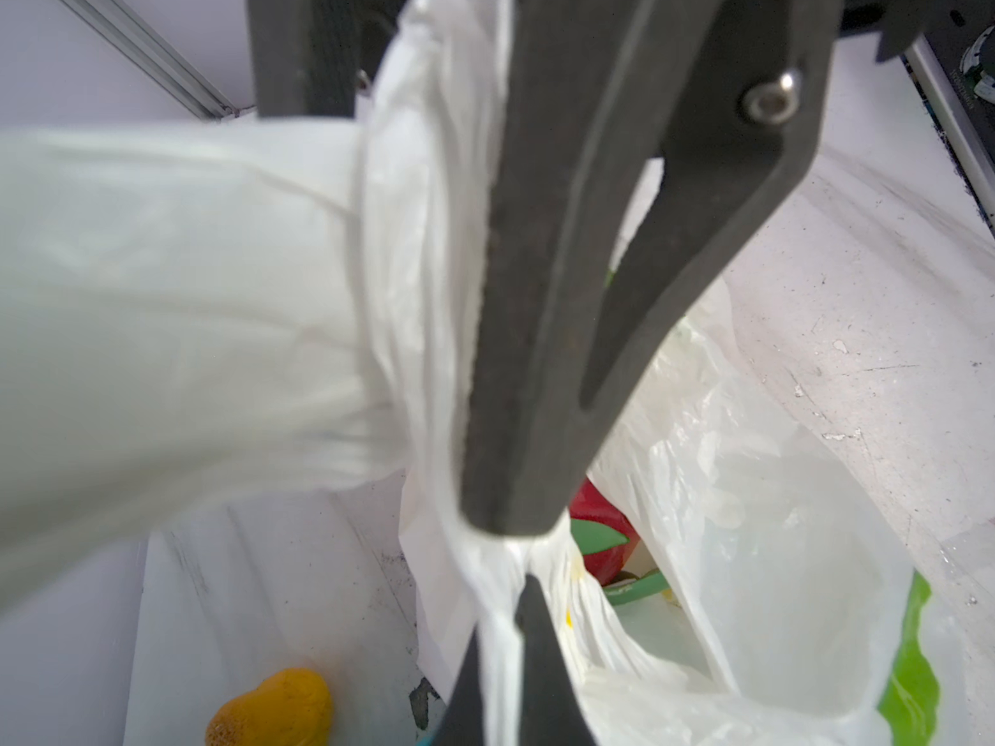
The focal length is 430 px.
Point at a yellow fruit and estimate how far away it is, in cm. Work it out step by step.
Location: (279, 715)
Opposite edges: (222, 707), (332, 707)
Apparent span = 332 − 222 = 110 px
True span ≈ 6.9 cm
Depth = focal length × true span ÷ apparent span = 430 × 6.9 ÷ 110 = 27.0 cm
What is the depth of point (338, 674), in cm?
32.3
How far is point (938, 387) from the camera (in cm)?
27.5
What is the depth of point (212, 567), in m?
0.374
